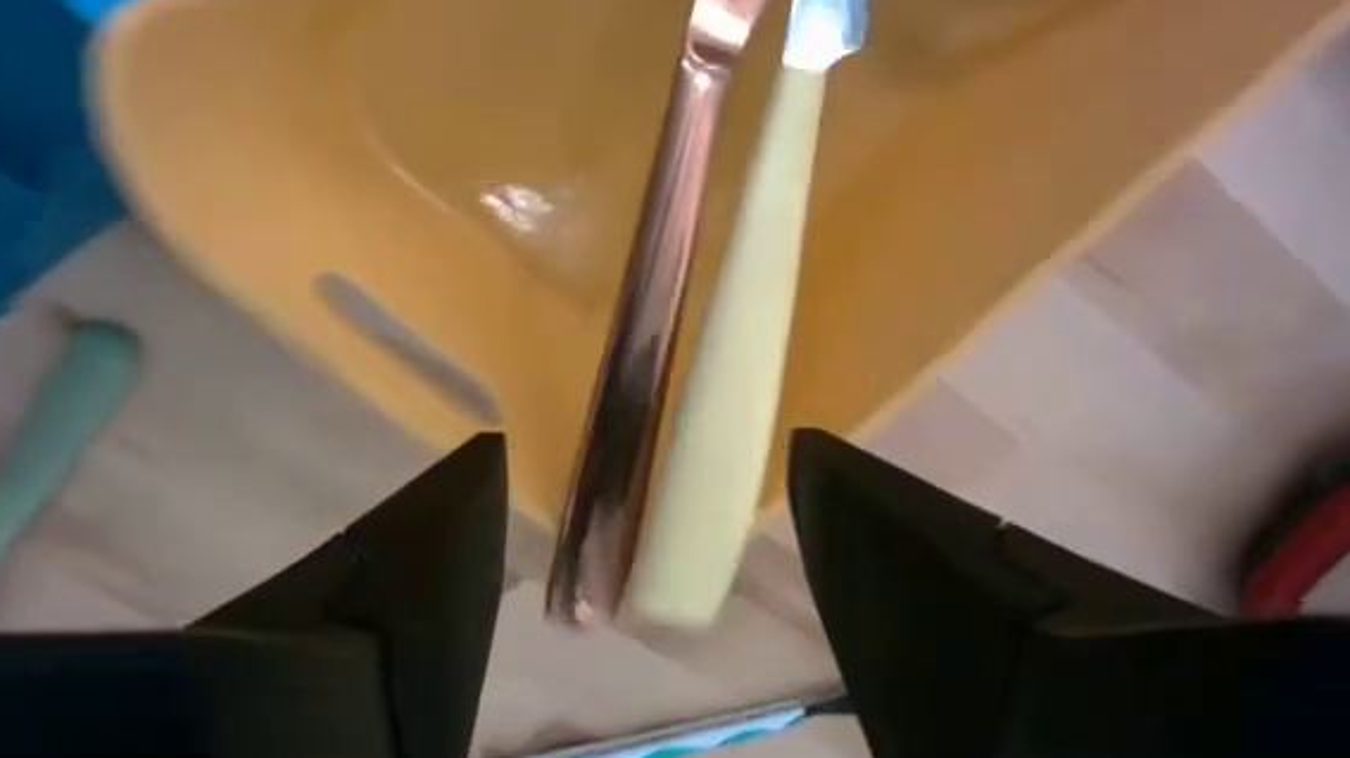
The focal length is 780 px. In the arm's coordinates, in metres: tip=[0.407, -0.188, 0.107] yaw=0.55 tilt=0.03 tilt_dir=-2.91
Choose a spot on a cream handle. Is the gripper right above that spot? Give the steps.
Cream handle: pixel (707, 490)
Where the gripper would land: (651, 358)
Offset right in the image ≈ 0.011 m
Offset up in the image ≈ -0.021 m
Image right, in the arm's axes = (cos(yaw), sin(yaw)) = (cos(0.55), sin(0.55)) = (0.853, 0.523)
Image up, in the arm's axes = (-sin(yaw), cos(yaw)) = (-0.523, 0.853)
Move = offset right × image right + offset up × image up = 0.011 × (0.853, 0.523) + (-0.021) × (-0.523, 0.853) = (0.020, -0.012) m
New position = tip + move = (0.407, -0.188) + (0.020, -0.012) = (0.427, -0.200) m
Length of the move = √(0.020² + (-0.012)²) = 0.023 m
Lined up (within 0.02 m)? 0.023 ≥ 0.02, so no
